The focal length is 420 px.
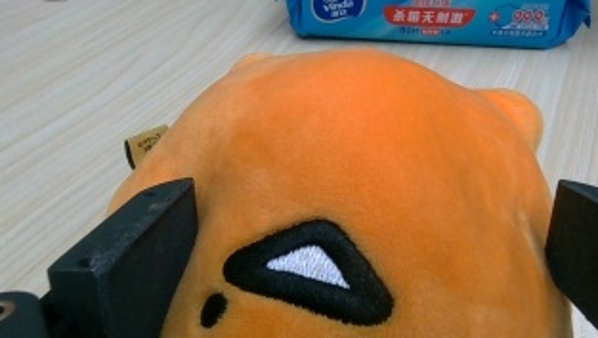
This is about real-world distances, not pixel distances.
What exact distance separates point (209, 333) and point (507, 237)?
0.060m

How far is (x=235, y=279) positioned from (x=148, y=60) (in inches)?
10.22

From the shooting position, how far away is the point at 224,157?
0.287 feet

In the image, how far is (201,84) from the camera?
274mm

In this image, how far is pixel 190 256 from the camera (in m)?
0.085

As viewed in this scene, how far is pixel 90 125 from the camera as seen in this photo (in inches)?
9.91

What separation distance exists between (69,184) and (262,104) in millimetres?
172

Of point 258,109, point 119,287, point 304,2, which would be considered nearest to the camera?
point 119,287

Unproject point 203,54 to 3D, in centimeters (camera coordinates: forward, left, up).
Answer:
(30.0, 6.7, 8.1)

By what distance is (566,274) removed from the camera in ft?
0.272

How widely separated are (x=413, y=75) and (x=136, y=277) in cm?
6.7

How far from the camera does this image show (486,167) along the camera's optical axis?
86 millimetres

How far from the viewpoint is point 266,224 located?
0.076 meters

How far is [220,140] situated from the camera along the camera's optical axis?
90mm

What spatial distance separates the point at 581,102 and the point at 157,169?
0.840 feet

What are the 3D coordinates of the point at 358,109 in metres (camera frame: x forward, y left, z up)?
(0.080, -0.012, 0.011)

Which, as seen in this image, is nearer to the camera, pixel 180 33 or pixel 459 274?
pixel 459 274

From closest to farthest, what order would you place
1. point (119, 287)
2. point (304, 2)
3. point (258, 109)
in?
1. point (119, 287)
2. point (258, 109)
3. point (304, 2)

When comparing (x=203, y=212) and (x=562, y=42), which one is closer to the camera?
(x=203, y=212)

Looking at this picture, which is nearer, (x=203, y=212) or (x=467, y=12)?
(x=203, y=212)

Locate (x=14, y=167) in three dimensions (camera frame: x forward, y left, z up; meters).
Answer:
(0.231, 0.149, 0.001)

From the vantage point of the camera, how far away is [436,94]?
0.289ft
